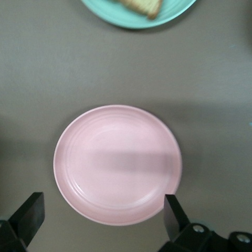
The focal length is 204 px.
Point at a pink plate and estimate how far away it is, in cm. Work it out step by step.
Location: (118, 163)
Edge pixels: (53, 165), (181, 165)
Span in the image = 181 − 53 = 128 px
True span ≈ 20.6 cm
Depth = focal length × true span / span in the image = 204 × 20.6 / 128 = 32.8 cm
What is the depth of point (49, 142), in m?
0.33
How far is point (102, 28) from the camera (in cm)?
29.9
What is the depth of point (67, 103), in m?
0.32
